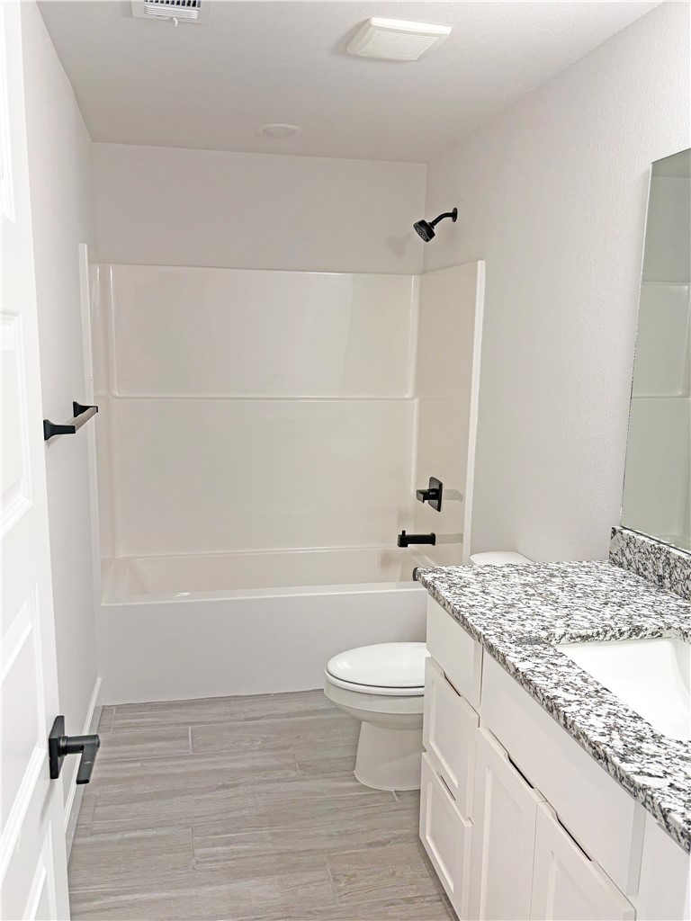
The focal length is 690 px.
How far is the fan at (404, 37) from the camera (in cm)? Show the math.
Opposite edges: (345, 52), (451, 30)
Physical span ≈ 31.8 cm
Span in the image = √((451 - 345)² + (52 - 30)²) = 108 px
Depth = focal length × physical span / span in the image = 690 × 31.8 / 108 = 203.2 cm
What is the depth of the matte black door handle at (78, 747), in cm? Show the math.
Opposite edges: (58, 715), (58, 778)
Physical span ≈ 9.0 cm
Span in the image = 778 - 715 = 63 px
Depth = focal length × physical span / span in the image = 690 × 9.0 / 63 = 98.6 cm
